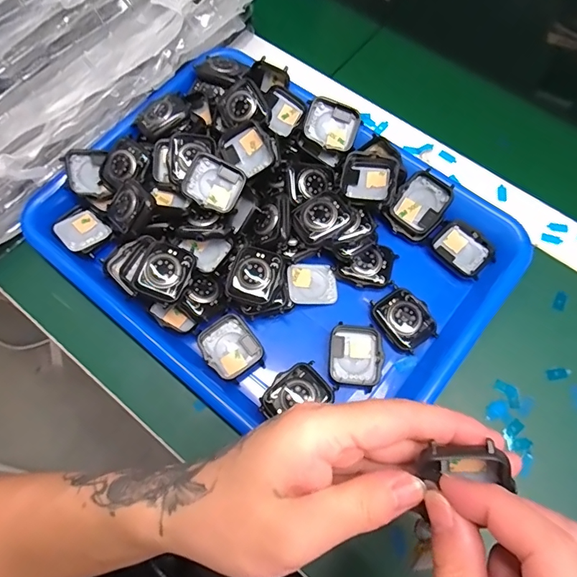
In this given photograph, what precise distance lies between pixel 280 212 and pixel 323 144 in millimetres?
78

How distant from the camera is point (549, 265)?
1.134ft

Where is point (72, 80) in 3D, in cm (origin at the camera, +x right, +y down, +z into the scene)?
(-16.4, -15.8, 32.3)

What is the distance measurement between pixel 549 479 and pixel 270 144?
0.313 m

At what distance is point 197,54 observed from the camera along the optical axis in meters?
0.386

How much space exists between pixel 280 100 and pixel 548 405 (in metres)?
0.317

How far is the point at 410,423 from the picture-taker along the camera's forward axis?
182 mm

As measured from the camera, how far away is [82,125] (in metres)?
0.339

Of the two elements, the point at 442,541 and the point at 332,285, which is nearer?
the point at 442,541

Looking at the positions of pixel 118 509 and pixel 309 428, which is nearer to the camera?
pixel 309 428

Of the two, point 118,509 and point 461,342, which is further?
point 461,342

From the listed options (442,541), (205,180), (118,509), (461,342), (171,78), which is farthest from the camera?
(171,78)

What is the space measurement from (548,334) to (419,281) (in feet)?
0.342

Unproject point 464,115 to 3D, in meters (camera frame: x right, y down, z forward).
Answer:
(0.472, -0.463, 1.147)

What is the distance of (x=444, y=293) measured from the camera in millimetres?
332

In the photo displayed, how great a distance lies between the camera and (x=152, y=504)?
0.652 feet

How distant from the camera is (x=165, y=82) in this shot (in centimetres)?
37.3

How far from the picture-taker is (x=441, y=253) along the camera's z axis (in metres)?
0.340

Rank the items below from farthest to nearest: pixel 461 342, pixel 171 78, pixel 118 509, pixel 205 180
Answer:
pixel 171 78, pixel 205 180, pixel 461 342, pixel 118 509

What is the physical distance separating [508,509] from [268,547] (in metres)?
0.093

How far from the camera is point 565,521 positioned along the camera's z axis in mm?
160

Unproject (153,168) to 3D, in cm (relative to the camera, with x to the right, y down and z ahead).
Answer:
(-10.8, -9.6, 33.9)

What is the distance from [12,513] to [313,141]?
32.5cm
